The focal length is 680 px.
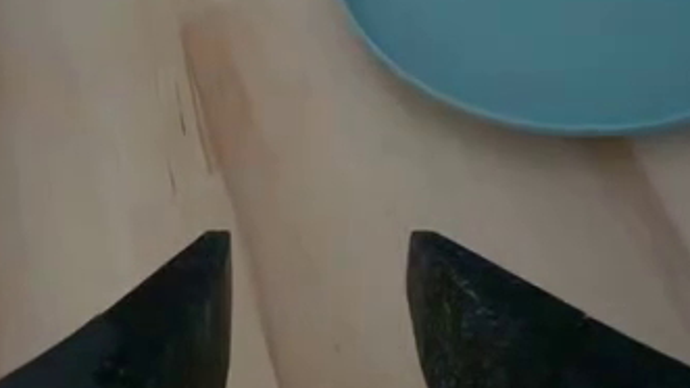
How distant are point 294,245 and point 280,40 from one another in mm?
86

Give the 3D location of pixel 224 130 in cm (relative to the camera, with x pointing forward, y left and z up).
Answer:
(27.0, 5.0, 2.6)

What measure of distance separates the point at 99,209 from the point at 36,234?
31 mm

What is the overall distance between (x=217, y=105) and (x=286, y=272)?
7.7 cm

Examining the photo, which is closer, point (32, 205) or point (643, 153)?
point (643, 153)

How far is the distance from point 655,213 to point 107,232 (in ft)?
0.656

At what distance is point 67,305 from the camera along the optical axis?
0.264 meters

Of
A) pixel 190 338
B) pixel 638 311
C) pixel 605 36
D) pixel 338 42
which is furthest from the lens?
pixel 338 42

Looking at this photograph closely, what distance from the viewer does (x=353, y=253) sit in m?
0.244

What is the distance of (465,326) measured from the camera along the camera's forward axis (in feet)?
0.281

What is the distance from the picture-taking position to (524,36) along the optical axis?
0.822 ft

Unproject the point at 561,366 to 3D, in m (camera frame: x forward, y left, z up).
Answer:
(0.068, -0.020, -0.016)

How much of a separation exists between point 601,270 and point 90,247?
19.0cm

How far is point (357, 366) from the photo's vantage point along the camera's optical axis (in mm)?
233

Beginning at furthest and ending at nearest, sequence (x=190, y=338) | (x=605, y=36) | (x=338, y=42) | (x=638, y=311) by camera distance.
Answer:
(x=338, y=42)
(x=605, y=36)
(x=638, y=311)
(x=190, y=338)

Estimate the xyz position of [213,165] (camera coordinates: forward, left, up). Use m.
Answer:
(0.267, 0.053, 0.011)

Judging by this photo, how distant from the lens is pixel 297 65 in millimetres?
270

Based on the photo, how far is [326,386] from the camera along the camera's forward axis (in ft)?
0.767

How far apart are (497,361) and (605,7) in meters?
0.204

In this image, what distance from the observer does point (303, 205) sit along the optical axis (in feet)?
0.833

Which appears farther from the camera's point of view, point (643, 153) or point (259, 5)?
point (259, 5)

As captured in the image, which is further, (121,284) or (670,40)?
(121,284)

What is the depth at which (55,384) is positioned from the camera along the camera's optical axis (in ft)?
0.193
